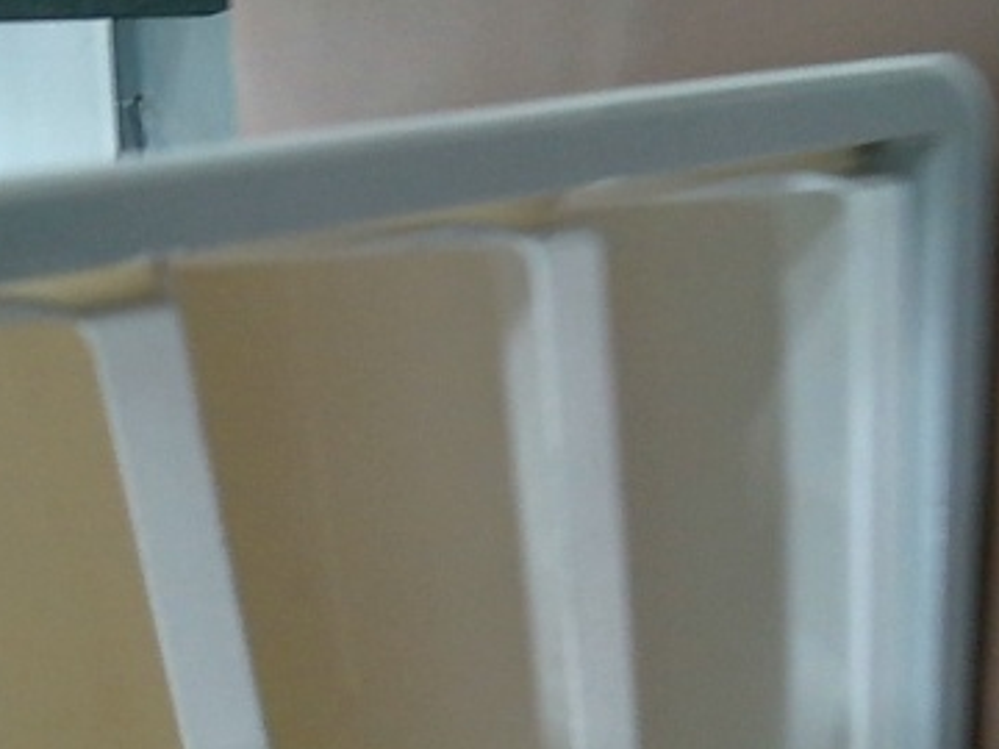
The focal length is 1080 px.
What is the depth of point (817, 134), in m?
0.173
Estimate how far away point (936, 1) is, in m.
0.205
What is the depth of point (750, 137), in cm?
16.6
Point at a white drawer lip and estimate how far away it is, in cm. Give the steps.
Pixel: (209, 714)
Endpoints: (179, 732), (261, 714)
Apparent size = sqrt((261 - 179)**2 + (732 - 714)**2) = 84 px
Physical size ~ 1.2 cm
Distance = focal length * physical size / apparent size = 1080 * 1.2 / 84 = 15.4 cm
